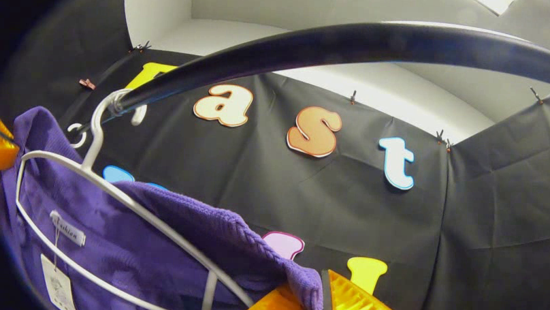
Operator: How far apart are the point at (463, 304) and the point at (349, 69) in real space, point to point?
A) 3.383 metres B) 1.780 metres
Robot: B
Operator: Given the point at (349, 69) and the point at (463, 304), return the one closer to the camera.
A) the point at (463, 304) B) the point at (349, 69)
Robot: A
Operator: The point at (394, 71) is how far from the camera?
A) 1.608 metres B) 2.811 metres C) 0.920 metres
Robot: A
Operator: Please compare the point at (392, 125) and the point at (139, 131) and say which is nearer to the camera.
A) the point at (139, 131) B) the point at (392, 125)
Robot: A
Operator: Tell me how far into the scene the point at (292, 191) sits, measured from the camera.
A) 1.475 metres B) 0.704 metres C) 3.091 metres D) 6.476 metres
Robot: B
